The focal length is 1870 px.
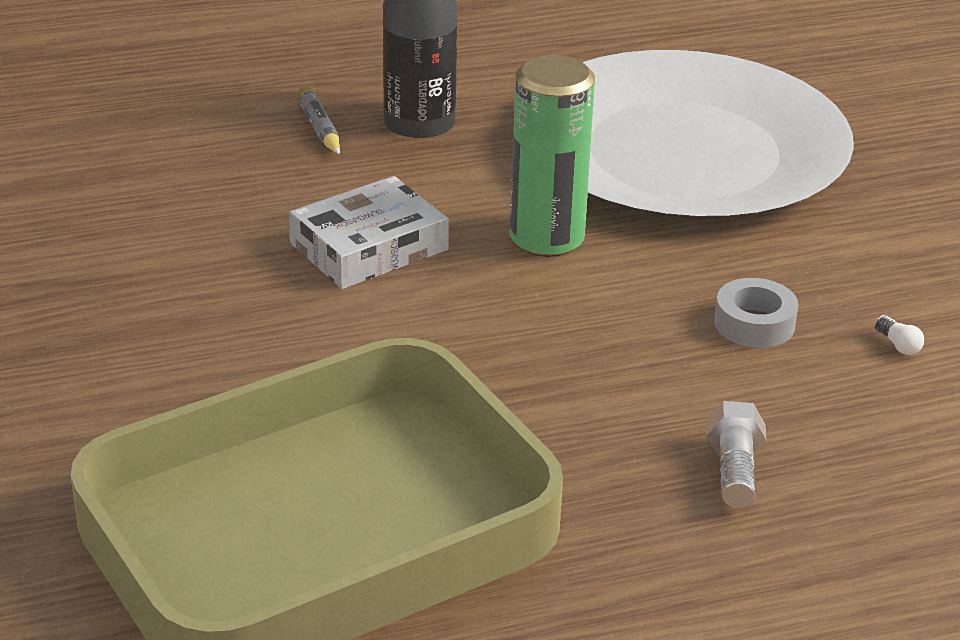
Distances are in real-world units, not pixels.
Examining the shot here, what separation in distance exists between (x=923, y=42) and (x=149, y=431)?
0.816 meters

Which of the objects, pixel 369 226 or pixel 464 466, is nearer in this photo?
pixel 464 466

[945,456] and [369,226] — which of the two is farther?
[369,226]

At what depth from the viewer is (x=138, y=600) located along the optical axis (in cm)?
98.6

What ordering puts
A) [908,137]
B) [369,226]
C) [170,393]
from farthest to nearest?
[908,137]
[369,226]
[170,393]

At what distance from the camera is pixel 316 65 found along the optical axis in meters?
1.528

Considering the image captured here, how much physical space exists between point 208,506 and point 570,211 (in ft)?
1.149

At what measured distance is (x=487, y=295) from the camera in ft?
4.154

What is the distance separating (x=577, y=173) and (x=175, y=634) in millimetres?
463

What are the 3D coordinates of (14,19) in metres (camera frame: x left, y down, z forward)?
(0.394, -0.254, 1.582)

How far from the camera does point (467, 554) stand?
3.336ft

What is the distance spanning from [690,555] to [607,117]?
49.5cm

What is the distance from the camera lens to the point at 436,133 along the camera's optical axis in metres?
1.438

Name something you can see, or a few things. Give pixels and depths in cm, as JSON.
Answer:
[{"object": "bulb", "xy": [901, 335], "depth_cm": 121.2}]

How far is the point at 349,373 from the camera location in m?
1.146

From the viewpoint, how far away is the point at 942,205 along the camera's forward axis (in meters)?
1.374

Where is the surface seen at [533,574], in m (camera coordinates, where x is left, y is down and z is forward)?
(-0.030, 0.142, 1.045)

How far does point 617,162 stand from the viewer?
140.5 centimetres
